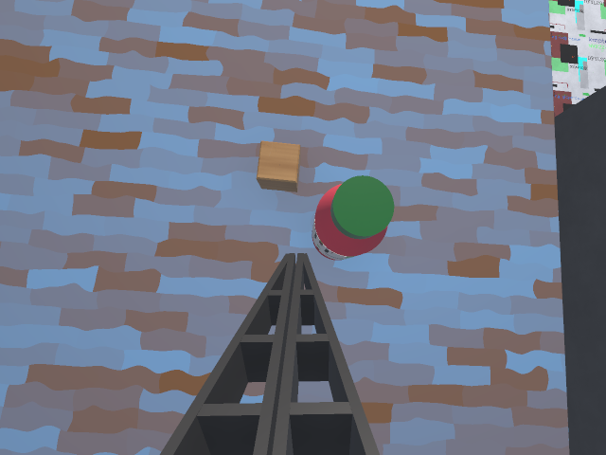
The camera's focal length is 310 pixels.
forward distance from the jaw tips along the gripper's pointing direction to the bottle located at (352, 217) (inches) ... 1.0
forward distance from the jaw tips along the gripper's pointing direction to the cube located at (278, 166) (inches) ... 5.0
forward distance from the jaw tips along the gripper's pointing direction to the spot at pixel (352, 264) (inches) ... 4.2
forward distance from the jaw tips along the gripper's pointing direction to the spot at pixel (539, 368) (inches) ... 2.3
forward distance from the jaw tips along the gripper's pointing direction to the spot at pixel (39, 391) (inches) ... 1.6
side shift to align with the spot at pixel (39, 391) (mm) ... 206 left
